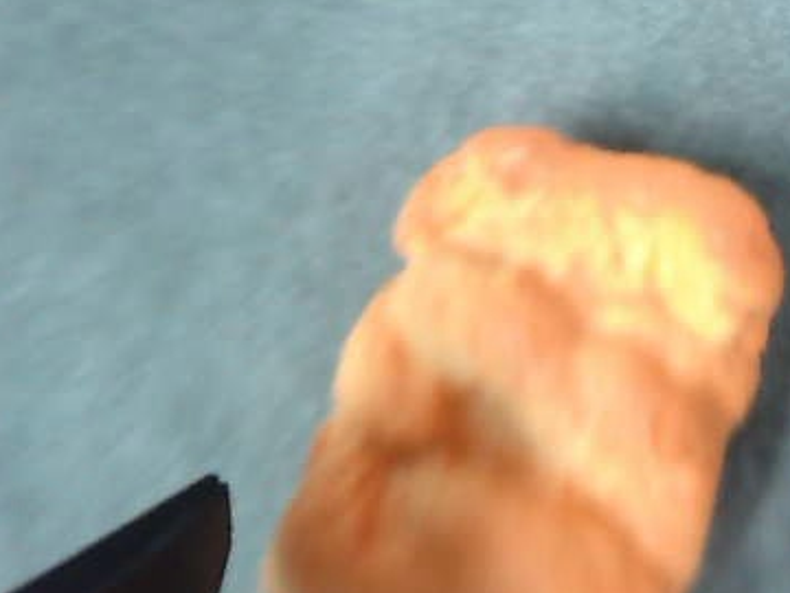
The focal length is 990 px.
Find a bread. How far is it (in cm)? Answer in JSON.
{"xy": [486, 556], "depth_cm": 12.3}
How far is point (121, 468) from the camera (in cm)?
17.2
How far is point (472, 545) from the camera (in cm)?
12.4
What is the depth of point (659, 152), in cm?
16.5
